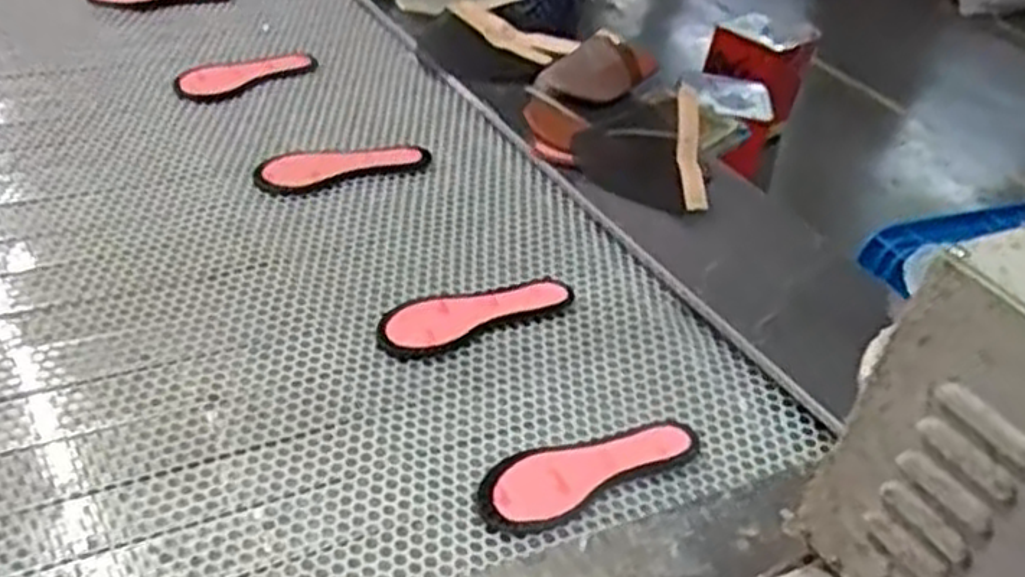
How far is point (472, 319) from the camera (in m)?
1.04
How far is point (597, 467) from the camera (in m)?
0.89
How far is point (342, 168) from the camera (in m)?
1.23
